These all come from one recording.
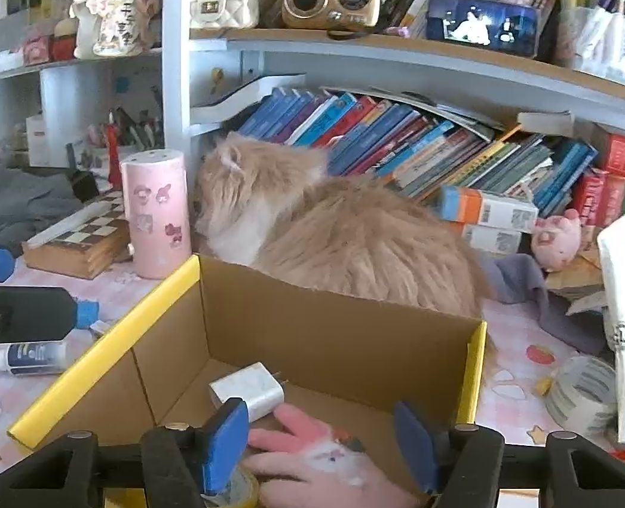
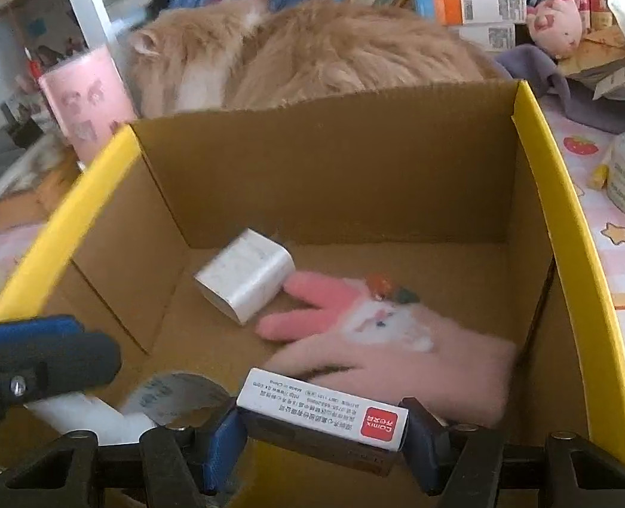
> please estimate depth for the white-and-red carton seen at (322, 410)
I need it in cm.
11.8 centimetres
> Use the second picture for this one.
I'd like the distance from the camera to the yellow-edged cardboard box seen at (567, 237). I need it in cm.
13.3 centimetres
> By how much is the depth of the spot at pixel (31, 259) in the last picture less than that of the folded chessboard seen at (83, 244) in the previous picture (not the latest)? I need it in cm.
37.9 centimetres
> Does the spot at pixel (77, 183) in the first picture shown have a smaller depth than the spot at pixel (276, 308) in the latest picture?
Nope
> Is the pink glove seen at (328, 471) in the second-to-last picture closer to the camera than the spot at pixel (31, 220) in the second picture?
Yep
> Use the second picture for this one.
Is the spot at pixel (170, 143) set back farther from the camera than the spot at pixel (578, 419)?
Yep
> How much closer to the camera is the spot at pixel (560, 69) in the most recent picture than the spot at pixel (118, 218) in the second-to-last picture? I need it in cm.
22.0 centimetres
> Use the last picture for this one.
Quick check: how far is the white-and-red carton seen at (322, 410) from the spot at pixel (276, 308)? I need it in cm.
15.7 centimetres
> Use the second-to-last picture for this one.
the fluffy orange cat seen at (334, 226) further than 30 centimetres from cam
Yep
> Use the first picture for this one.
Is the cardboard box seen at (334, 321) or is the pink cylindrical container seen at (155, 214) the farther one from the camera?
The pink cylindrical container
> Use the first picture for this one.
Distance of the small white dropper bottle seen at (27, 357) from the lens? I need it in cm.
37.4 centimetres
